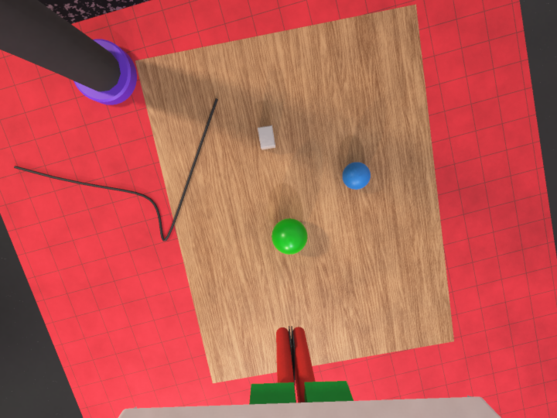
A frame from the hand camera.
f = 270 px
distance from the block @ [266, 137] to the ball @ [289, 236]: 15.2 cm.
the ball @ [289, 236] depth from viewpoint: 40.2 cm.
deeper of the block @ [266, 137] and the spot at pixel [551, 322]: The spot at pixel [551, 322].
depth of the spot at pixel [167, 302]: 47.4 cm.
the spot at pixel [551, 322] to the spot at pixel [531, 350] straight line: 6.1 cm.
depth at the spot at pixel [417, 195]: 45.1 cm.
viewer distance to the spot at pixel [373, 134]: 43.8 cm.
